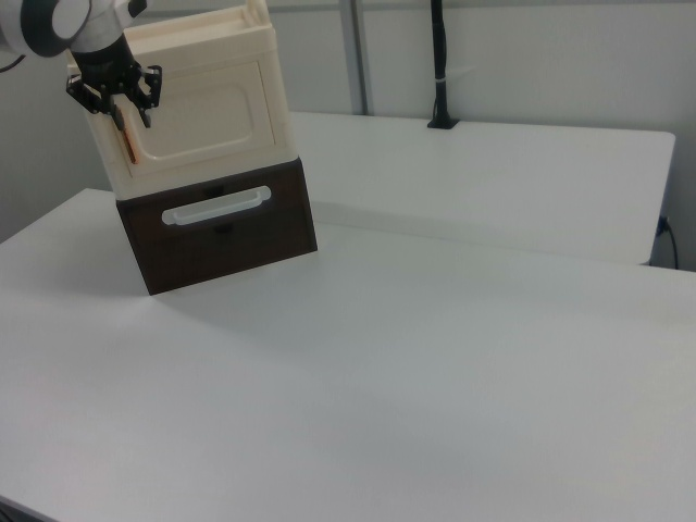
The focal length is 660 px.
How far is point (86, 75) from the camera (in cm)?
91.7
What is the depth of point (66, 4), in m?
0.745
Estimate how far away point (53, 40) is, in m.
0.748
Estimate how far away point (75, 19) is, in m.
0.765
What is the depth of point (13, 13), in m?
0.715
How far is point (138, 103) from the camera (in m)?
0.994
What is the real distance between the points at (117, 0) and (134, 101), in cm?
16.0
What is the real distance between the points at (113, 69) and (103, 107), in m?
0.107
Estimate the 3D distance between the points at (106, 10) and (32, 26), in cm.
13.5
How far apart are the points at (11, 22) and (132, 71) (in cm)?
23.0
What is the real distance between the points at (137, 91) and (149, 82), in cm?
3.2
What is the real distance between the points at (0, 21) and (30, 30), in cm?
3.3
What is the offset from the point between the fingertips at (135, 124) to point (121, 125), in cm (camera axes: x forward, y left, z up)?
-1.5, 1.7, -0.5
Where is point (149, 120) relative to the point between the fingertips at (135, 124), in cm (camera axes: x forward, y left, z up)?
-1.4, -2.6, 0.4
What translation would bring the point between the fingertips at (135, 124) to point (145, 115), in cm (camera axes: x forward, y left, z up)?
-2.6, -2.3, 0.8
